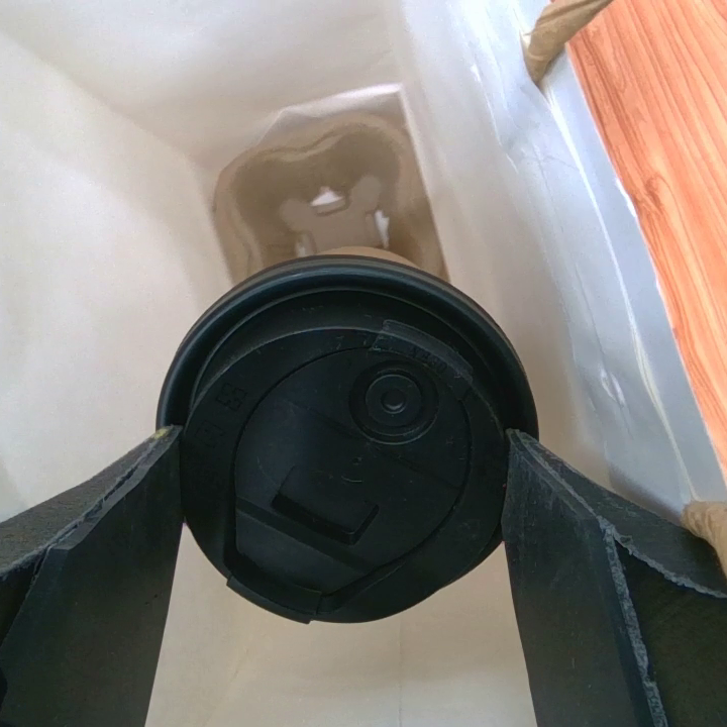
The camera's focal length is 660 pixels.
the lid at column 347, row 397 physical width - 8.0 cm.
